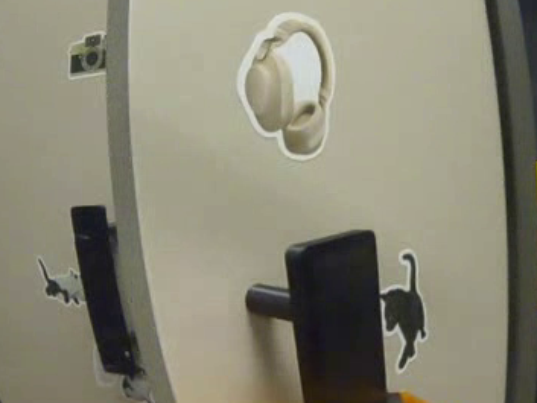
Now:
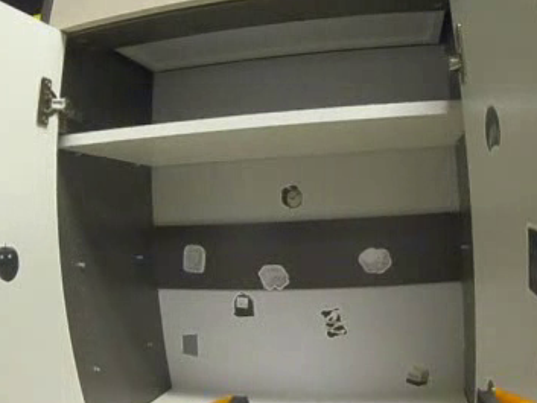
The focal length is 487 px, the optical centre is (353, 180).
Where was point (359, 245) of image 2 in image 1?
hidden
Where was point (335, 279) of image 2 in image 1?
hidden
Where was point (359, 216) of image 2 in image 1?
hidden
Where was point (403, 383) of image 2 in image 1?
hidden
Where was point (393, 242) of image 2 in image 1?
hidden
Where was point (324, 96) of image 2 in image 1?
out of view
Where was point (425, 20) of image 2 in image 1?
out of view
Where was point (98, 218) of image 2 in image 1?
hidden
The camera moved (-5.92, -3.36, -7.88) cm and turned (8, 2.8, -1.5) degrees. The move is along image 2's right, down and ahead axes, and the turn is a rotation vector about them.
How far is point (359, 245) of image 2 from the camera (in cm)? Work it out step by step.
In image 1: hidden, so can't triangulate
Depth: about 60.8 cm
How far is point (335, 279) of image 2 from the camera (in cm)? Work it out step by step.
In image 1: hidden, so can't triangulate
Depth: about 60.6 cm
